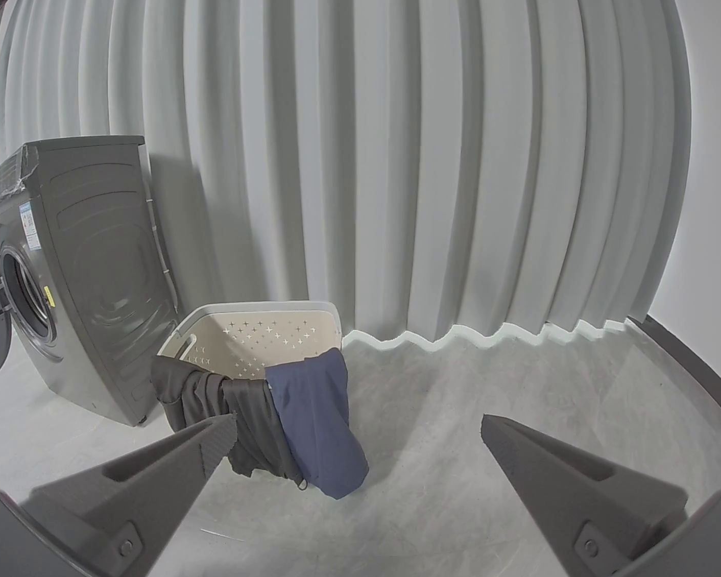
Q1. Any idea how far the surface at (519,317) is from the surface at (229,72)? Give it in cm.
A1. 146 cm.

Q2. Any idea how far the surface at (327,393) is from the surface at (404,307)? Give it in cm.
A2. 66 cm.

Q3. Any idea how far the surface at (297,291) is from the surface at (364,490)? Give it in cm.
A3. 70 cm.

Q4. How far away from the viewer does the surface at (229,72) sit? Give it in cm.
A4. 67 cm.

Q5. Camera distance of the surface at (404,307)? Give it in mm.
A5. 1034 mm.

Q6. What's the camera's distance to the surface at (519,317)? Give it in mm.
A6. 1046 mm.

